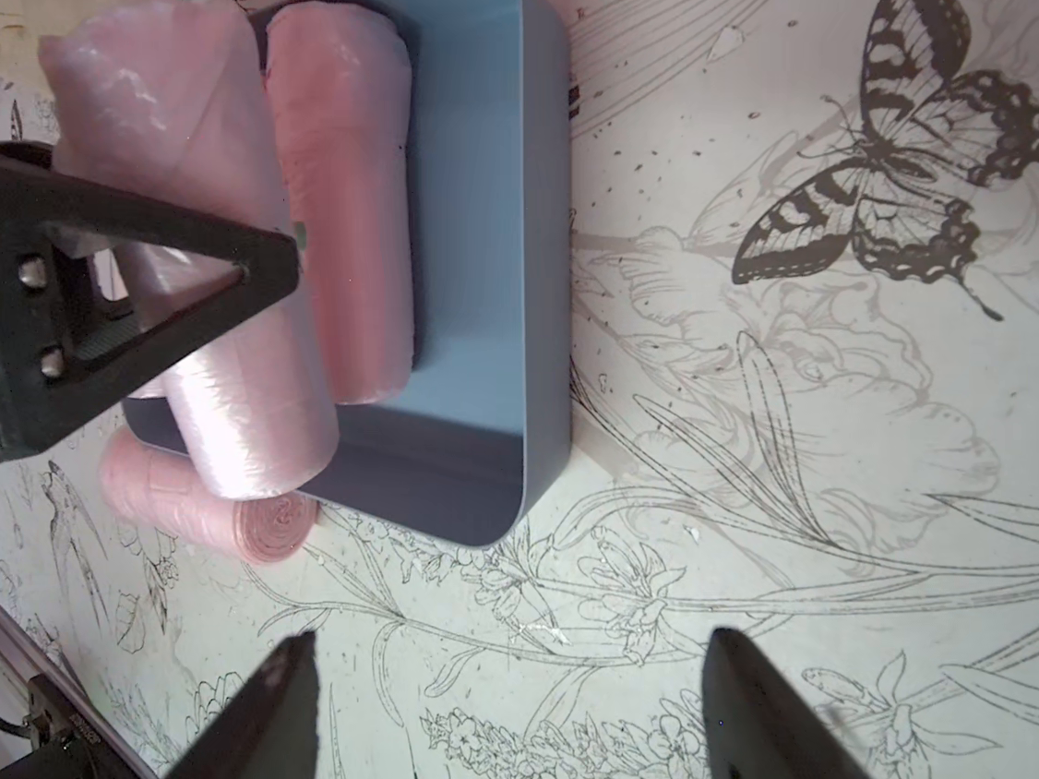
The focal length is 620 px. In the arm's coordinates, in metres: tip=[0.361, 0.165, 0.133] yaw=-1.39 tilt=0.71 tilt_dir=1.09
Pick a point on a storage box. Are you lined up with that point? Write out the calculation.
Storage box: at (533, 256)
Where the gripper would land if it went straight down: (737, 475)
Error right in the picture ≈ -0.055 m
Error up in the picture ≈ 0.065 m
Picture right, in the arm's axes = (cos(yaw), sin(yaw)) = (cos(-1.39), sin(-1.39)) = (0.180, -0.984)
Picture up, in the arm's axes = (-sin(yaw), cos(yaw)) = (0.984, 0.180)
Move = error right * picture right + error up * picture up = -0.055 * (0.180, -0.984) + 0.065 * (0.984, 0.180) = (0.054, 0.066) m
Goal = tip + move = (0.361, 0.165) + (0.054, 0.066) = (0.415, 0.231) m
Distance to move = sqrt(0.054^2 + 0.066^2) = 0.085 m
Lined up (within 0.02 m)? 0.085 >= 0.02, so no
